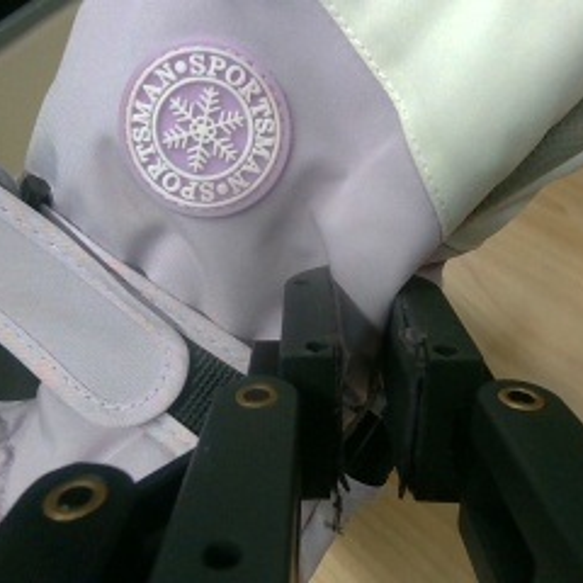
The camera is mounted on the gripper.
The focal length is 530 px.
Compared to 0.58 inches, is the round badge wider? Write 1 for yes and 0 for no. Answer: 1
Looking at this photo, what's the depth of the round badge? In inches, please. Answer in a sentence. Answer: From the viewpoint of this photo, the round badge is 3.5 inches away.
